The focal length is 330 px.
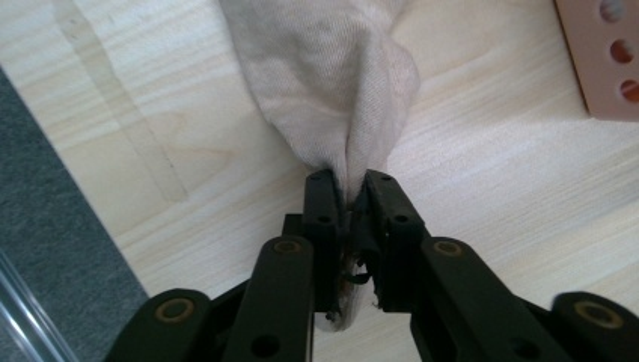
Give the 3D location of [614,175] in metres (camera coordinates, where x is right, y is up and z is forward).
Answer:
(0.137, 0.003, 0.151)

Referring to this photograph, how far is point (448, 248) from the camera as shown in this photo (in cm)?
7.5

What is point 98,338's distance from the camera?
31.66 inches

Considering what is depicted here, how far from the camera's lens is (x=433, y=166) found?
0.462 feet

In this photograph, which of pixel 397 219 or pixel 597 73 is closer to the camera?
pixel 397 219

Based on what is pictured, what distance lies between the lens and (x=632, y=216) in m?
0.16

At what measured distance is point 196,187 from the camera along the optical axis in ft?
0.43

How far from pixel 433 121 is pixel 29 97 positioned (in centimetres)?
15.6

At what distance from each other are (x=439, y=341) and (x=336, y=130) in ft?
0.22

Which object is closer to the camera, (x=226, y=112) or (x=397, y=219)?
(x=397, y=219)

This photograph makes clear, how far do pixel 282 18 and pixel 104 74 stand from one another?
0.07m

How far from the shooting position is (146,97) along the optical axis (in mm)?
124

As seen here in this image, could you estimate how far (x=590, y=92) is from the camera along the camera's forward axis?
13.4cm

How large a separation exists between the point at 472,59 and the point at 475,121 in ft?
0.08

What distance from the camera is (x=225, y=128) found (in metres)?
0.13

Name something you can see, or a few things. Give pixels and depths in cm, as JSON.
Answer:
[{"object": "basket", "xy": [603, 59], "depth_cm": 12.2}, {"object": "sock", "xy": [330, 83], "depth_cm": 10.3}]

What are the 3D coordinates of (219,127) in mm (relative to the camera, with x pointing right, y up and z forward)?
(-40, 21, 129)

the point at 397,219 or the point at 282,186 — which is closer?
the point at 397,219
